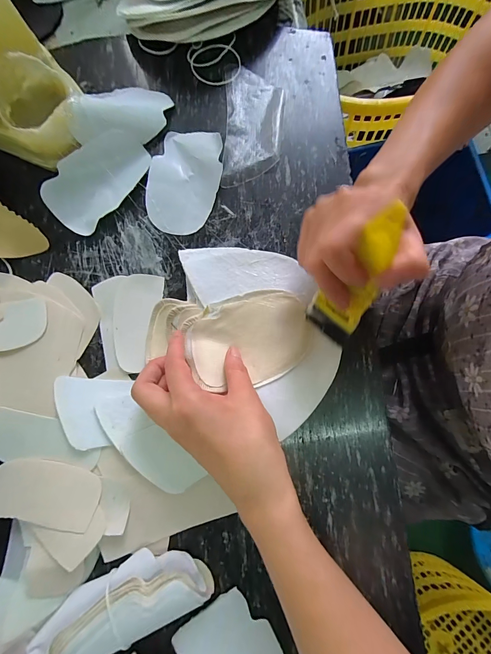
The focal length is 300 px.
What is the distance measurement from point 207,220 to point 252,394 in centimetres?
18.1

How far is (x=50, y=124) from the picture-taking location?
0.270m

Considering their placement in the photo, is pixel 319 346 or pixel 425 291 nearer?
pixel 319 346

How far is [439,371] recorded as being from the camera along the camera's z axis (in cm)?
33.7

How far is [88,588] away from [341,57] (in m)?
1.215

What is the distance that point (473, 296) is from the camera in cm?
23.8

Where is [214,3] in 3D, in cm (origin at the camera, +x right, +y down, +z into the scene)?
(-3.1, -32.4, 30.0)

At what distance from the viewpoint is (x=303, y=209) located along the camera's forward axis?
30.1 centimetres

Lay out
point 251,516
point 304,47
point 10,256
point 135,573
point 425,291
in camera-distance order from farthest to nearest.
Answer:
point 425,291, point 304,47, point 10,256, point 135,573, point 251,516

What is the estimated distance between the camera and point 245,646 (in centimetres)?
23.2

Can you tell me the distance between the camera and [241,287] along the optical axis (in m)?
0.273

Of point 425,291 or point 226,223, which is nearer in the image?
point 226,223

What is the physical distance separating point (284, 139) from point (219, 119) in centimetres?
7.3

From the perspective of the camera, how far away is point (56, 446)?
251 millimetres

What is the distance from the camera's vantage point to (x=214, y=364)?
0.256 meters

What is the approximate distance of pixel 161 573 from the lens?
23.1 centimetres

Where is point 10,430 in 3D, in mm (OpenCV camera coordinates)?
(-198, 87, 252)

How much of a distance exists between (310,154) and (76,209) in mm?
246

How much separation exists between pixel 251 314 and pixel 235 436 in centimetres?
11.1

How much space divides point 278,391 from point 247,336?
55 millimetres

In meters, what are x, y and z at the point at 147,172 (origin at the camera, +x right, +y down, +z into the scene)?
(-0.100, -0.158, 0.306)

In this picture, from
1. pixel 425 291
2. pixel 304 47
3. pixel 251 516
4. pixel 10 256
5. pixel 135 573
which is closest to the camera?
pixel 251 516

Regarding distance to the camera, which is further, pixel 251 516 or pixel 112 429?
pixel 112 429
